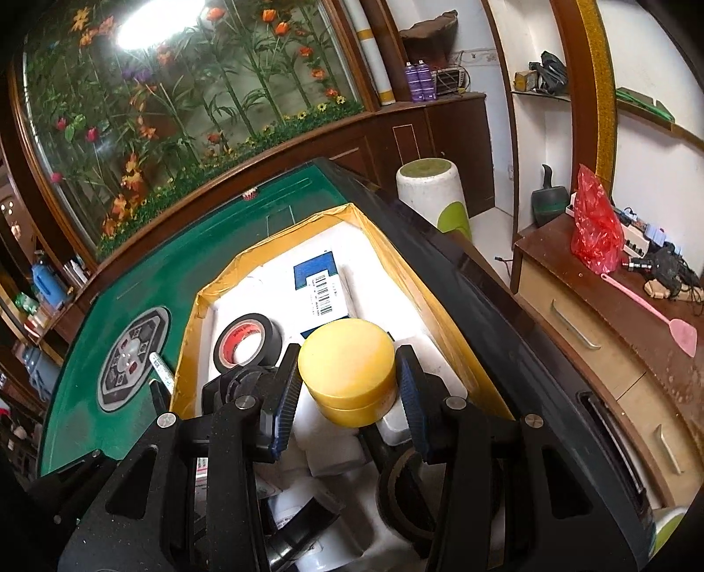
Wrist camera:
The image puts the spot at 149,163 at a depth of 98 centimetres.
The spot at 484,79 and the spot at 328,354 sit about 156 centimetres from each other.
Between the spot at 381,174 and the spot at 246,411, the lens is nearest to the spot at 246,411.
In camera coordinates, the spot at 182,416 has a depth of 16 centimetres.
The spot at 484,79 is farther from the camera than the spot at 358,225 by 72 centimetres.
